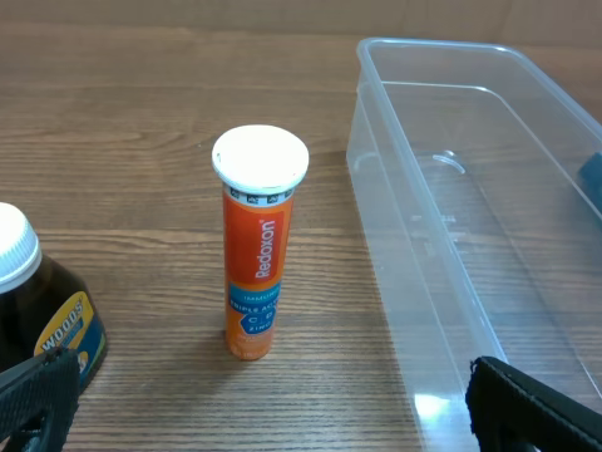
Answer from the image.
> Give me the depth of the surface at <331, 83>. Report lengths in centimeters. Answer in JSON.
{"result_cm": 47.2}
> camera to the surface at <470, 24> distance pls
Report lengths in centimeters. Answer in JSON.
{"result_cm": 59.1}
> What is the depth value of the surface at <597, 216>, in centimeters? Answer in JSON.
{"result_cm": 25.7}
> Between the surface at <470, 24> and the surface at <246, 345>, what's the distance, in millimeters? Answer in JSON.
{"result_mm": 577}
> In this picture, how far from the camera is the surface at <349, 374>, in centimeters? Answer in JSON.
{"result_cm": 23.3}
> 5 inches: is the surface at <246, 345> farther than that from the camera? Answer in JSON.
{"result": true}
